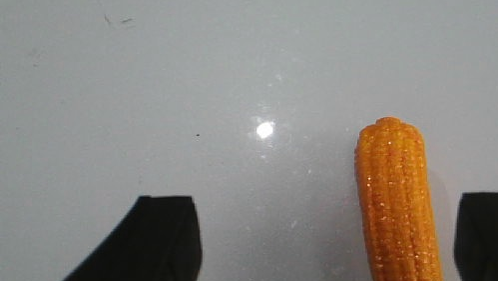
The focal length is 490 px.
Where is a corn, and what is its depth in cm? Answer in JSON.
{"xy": [400, 235], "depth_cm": 28.2}
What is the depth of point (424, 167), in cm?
30.9
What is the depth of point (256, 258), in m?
0.333
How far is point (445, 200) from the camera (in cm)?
33.2
